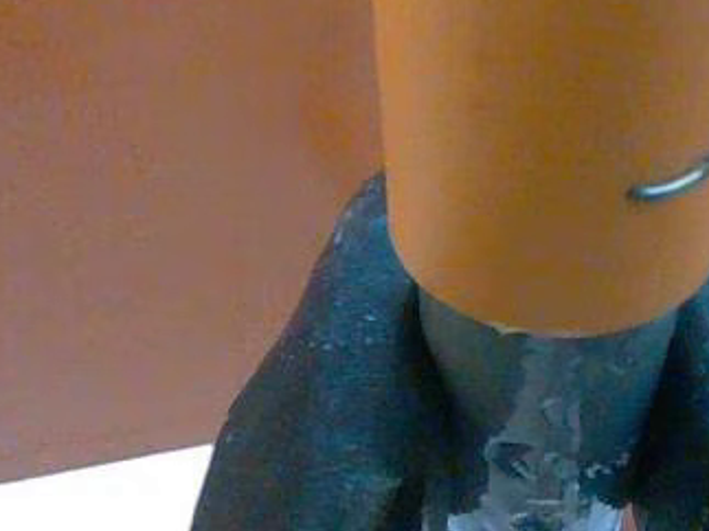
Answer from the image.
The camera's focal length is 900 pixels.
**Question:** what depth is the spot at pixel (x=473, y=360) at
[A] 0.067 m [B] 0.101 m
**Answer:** A

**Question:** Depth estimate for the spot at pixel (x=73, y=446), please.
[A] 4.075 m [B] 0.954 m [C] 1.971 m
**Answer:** B

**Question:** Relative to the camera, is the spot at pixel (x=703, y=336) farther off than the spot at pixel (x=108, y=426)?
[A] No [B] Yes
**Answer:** A

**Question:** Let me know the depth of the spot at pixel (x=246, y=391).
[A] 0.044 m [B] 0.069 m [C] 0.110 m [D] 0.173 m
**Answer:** B

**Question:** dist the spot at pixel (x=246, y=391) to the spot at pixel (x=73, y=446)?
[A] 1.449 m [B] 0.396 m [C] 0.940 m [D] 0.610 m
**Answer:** C

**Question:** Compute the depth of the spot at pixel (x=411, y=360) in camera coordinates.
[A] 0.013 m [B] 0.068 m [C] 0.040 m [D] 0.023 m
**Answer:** B

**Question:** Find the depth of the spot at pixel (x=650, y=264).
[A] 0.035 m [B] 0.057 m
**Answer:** B

